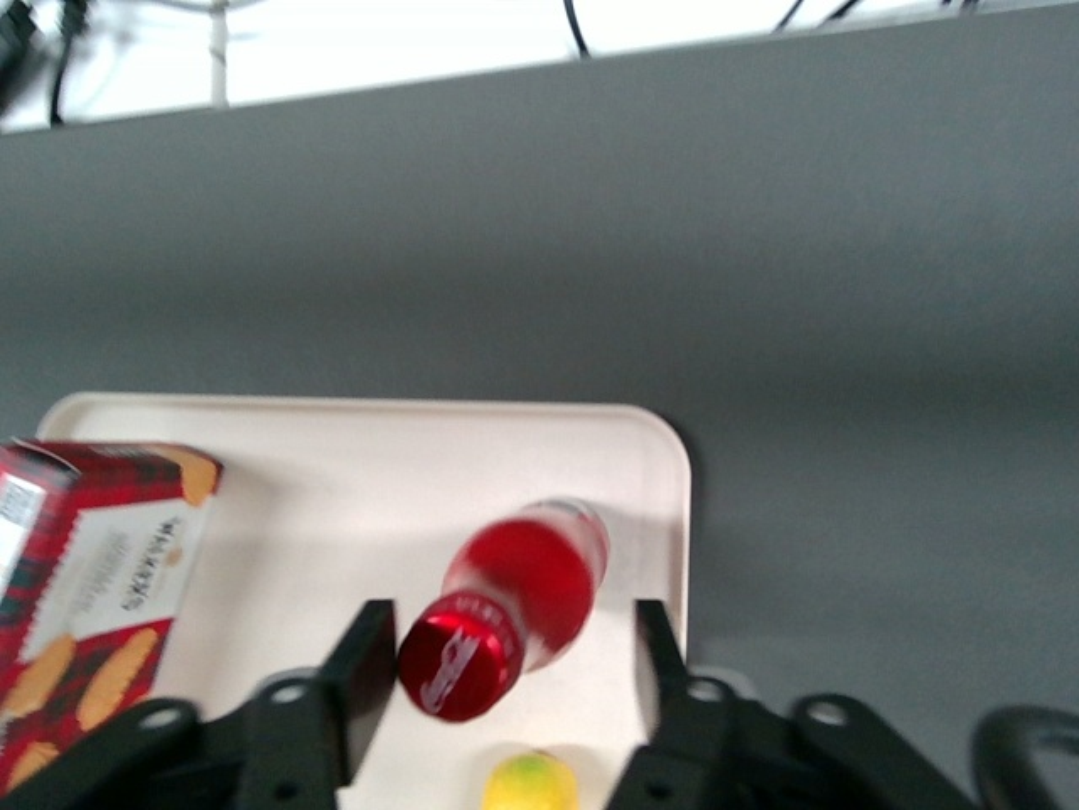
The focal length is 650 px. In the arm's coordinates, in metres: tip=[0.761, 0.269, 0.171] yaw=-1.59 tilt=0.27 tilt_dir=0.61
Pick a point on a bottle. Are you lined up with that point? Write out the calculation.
Bottle: at (526, 589)
Where the gripper would land: (506, 629)
Offset right in the image ≈ 0.001 m
Offset up in the image ≈ 0.005 m
Image right, in the arm's axes = (cos(yaw), sin(yaw)) = (cos(-1.59), sin(-1.59)) = (-0.019, -1.000)
Image up, in the arm's axes = (-sin(yaw), cos(yaw)) = (1.000, -0.019)
Move = offset right × image right + offset up × image up = 0.001 × (-0.019, -1.000) + 0.005 × (1.000, -0.019) = (0.005, -0.001) m
Goal = tip + move = (0.761, 0.269) + (0.005, -0.001) = (0.766, 0.268) m
Length of the move = √(0.005² + (-0.001)²) = 0.005 m
Lined up (within 0.02 m)? 0.005 < 0.02, so yes
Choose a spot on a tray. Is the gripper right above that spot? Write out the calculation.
Tray: at (338, 490)
Where the gripper would land: (506, 629)
Offset right in the image ≈ -0.136 m
Offset up in the image ≈ 0.026 m
Image right, in the arm's axes = (cos(yaw), sin(yaw)) = (cos(-1.59), sin(-1.59)) = (-0.019, -1.000)
Image up, in the arm's axes = (-sin(yaw), cos(yaw)) = (1.000, -0.019)
Move = offset right × image right + offset up × image up = -0.136 × (-0.019, -1.000) + 0.026 × (1.000, -0.019) = (0.029, 0.136) m
Goal = tip + move = (0.761, 0.269) + (0.029, 0.136) = (0.790, 0.405) m
Length of the move = √(0.029² + 0.136²) = 0.139 m
Lined up (within 0.02 m)? 0.139 ≥ 0.02, so no
